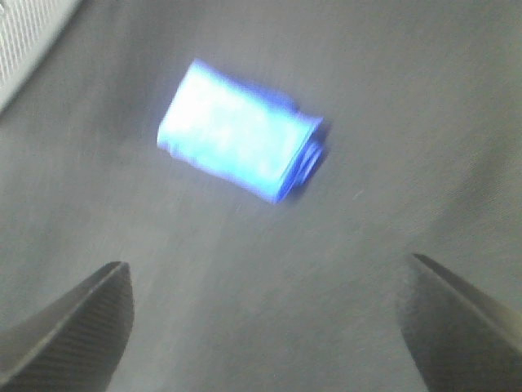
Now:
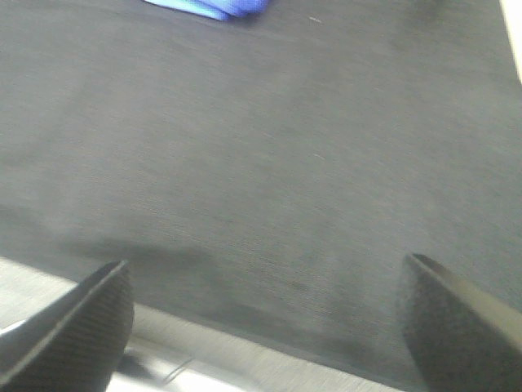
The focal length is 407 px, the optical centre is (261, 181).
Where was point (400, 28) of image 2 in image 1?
[443, 239]
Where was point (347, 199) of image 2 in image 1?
out of view
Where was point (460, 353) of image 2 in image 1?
on the gripper
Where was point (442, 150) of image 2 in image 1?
hidden
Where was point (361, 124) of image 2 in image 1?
[402, 339]
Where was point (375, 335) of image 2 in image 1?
out of view
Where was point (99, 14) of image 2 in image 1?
[177, 201]
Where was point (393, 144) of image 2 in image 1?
hidden
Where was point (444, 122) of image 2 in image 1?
hidden
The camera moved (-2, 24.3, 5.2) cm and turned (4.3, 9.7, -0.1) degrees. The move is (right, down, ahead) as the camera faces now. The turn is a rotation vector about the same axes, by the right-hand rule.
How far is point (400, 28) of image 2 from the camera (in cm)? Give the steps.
Same point in image 1: (443, 239)
Lens distortion: small
With the camera's turn undone = (443, 239) rotated by (-4.3, -9.7, 0.1) degrees = (367, 267)
Disparity in y = 267 − 28 = 239 px
Pixels from centre = 267 − 181 = 86 px
Depth = (focal length × move down − pixels from centre × move ahead) / disparity = (407 × 24.3 − 86 × 5.2) / 239 = (9890.1 − 447.2) / 239 = 9442.9 / 239 = 39.5 cm
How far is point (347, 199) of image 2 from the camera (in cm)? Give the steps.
Same point in image 1: out of view, so can't triangulate
Estimated depth ≈ 34.3 cm
